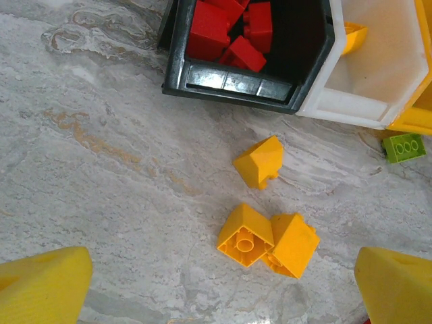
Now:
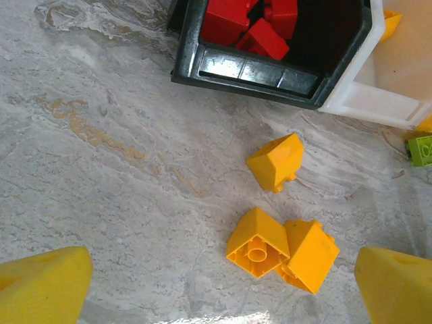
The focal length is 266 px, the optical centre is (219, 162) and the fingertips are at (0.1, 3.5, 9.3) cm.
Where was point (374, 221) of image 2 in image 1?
[355, 214]
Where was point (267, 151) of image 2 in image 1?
[250, 152]
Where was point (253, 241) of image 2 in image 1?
[240, 233]
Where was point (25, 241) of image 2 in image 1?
[36, 237]
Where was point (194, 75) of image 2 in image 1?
[181, 87]
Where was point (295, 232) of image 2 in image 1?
[279, 224]
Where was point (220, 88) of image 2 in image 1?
[206, 98]
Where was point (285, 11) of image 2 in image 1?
[261, 29]
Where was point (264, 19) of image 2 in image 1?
[243, 36]
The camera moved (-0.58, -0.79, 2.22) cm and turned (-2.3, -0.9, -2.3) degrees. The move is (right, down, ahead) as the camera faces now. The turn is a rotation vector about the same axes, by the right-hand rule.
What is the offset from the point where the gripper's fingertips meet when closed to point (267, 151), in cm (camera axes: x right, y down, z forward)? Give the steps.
Same point in image 1: (250, 152)
Lens distortion: small
With the camera's turn undone = (250, 152) rotated by (2.3, 0.9, 2.3) degrees = (255, 143)
Parallax in x = 255 - 267 = -12 px
Pixels from centre = 255 - 219 = 36 px
Depth = (focal length × move right - pixels from centre × move ahead) / parallax = (266 × (-0.58) - 36 × 2.22) / (-12) = (-154.28 - 79.92) / (-12) = -234.2 / (-12) = 19.5 cm
Right of the camera = (x - centre x) × depth / focal length = (267 - 219) × 19.5 / 266 = 3.5 cm
Down from the camera = (y - centre y) × depth / focal length = (151 - 162) × 19.5 / 266 = -0.8 cm
Offset = (right, down, depth) - fingertips = (3.5, -0.8, 19.5) - (0.1, 3.5, 9.3) = (3.4, -4.3, 10.2) cm
Between the fingers? no
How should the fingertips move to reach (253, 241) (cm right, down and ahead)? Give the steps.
Same point in image 1: (240, 233)
Lens distortion: small
With the camera's turn undone = (240, 233) rotated by (2.3, 0.9, 2.3) degrees = (241, 223)
Parallax in y = 223 - 241 = -18 px
Pixels from centre = 223 - 162 = 61 px
Depth = (focal length × move down - pixels from centre × move ahead) / parallax = (266 × (-0.79) - 61 × 2.22) / (-18) = (-210.14 - 135.42) / (-18) = -345.56 / (-18) = 19.2 cm
Right of the camera = (x - centre x) × depth / focal length = (253 - 219) × 19.2 / 266 = 2.5 cm
Down from the camera = (y - centre y) × depth / focal length = (241 - 162) × 19.2 / 266 = 5.7 cm
Offset = (right, down, depth) - fingertips = (2.5, 5.7, 19.2) - (0.1, 3.5, 9.3) = (2.4, 2.2, 9.9) cm
Between the fingers? no
